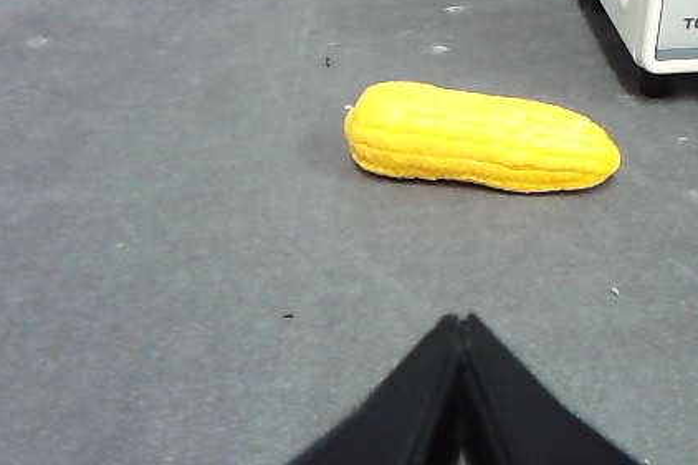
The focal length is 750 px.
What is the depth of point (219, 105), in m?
0.453
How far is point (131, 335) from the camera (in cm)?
29.3
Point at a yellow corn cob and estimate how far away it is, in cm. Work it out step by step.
Location: (407, 129)
Opposite edges: (344, 122), (619, 155)
Apparent size = √((619 − 344)² + (155 − 122)²) = 277 px
Physical size ≈ 13.4 cm
Depth = focal length × physical size / apparent size = 750 × 13.4 / 277 = 36.3 cm
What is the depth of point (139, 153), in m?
0.408
